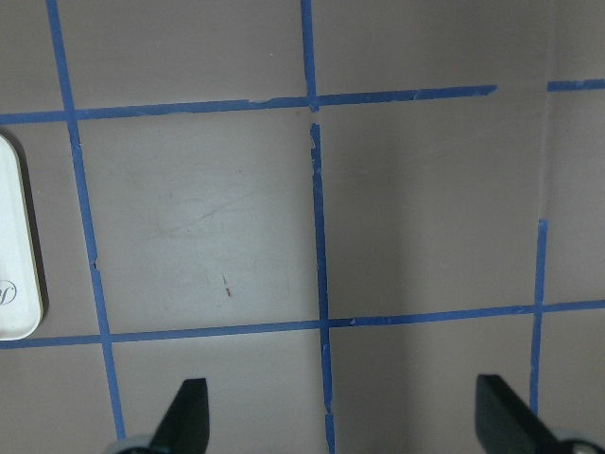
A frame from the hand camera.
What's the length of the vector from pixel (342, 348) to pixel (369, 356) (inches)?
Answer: About 1.3 inches
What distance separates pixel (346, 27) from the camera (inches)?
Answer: About 16.7 inches
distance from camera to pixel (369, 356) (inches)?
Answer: About 19.6 inches
